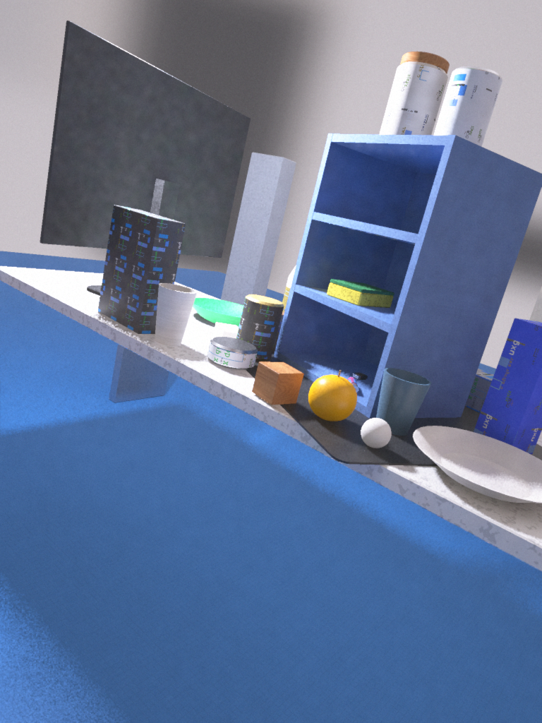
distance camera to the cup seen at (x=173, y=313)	37.3 inches.
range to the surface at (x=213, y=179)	54.9 inches.
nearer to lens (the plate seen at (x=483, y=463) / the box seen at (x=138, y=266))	The plate.
